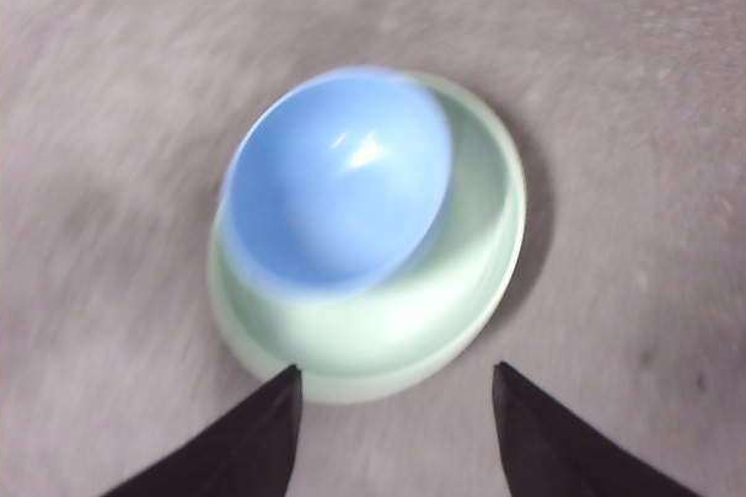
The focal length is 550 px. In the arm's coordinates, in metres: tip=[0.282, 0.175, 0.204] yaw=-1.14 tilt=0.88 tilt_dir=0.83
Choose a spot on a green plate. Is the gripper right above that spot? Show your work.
Green plate: pixel (364, 346)
Spot straight below the gripper: (547, 445)
Gap right in the picture ~ -0.094 m
Gap up in the picture ~ 0.054 m
Picture right, in the arm's axes = (cos(yaw), sin(yaw)) = (cos(-1.14), sin(-1.14)) = (0.418, -0.909)
Picture up, in the arm's axes = (-sin(yaw), cos(yaw)) = (0.909, 0.418)
Move = gap right * picture right + gap up * picture up = -0.094 * (0.418, -0.909) + 0.054 * (0.909, 0.418) = (0.010, 0.108) m
Goal = tip + move = (0.282, 0.175) + (0.010, 0.108) = (0.292, 0.283) m
Distance to move = sqrt(0.010**2 + 0.108**2) = 0.108 m
Lined up (within 0.02 m)? 0.108 >= 0.02, so no
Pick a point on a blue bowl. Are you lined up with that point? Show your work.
Blue bowl: pixel (337, 183)
Spot straight below the gripper: (547, 445)
Gap right in the picture ~ -0.109 m
Gap up in the picture ~ 0.157 m
Picture right, in the arm's axes = (cos(yaw), sin(yaw)) = (cos(-1.14), sin(-1.14)) = (0.418, -0.909)
Picture up, in the arm's axes = (-sin(yaw), cos(yaw)) = (0.909, 0.418)
Move = gap right * picture right + gap up * picture up = -0.109 * (0.418, -0.909) + 0.157 * (0.909, 0.418) = (0.097, 0.165) m
Goal = tip + move = (0.282, 0.175) + (0.097, 0.165) = (0.379, 0.340) m
Distance to move = sqrt(0.097**2 + 0.165**2) = 0.191 m
Lined up (within 0.02 m)? 0.191 >= 0.02, so no
